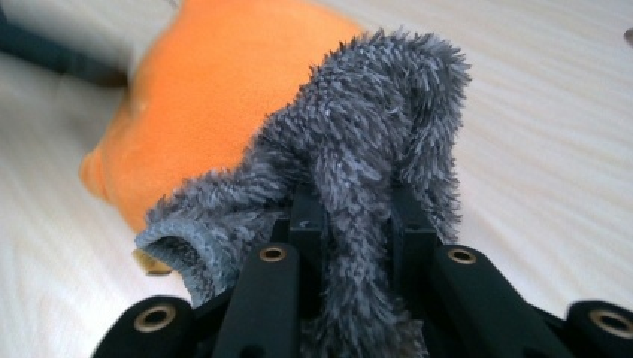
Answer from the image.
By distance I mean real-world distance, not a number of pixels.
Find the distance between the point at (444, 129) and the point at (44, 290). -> 197 mm
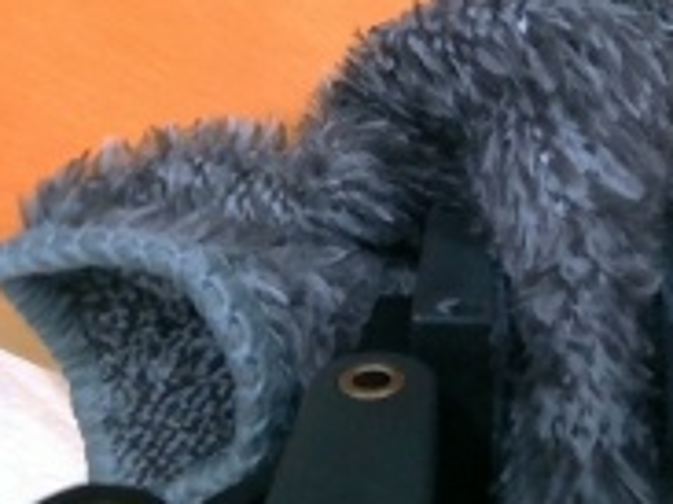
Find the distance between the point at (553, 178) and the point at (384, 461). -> 35 mm
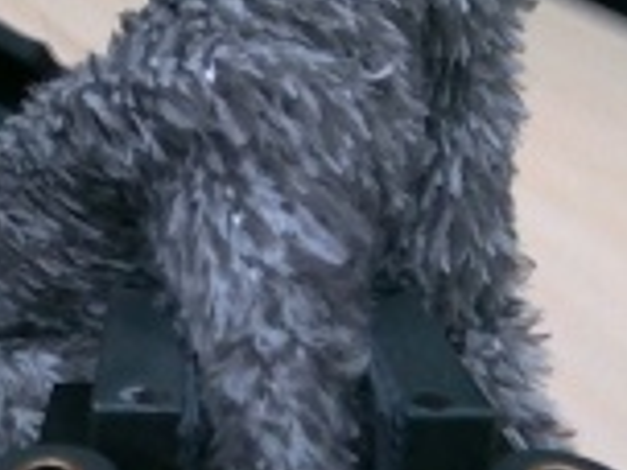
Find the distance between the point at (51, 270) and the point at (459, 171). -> 44 mm
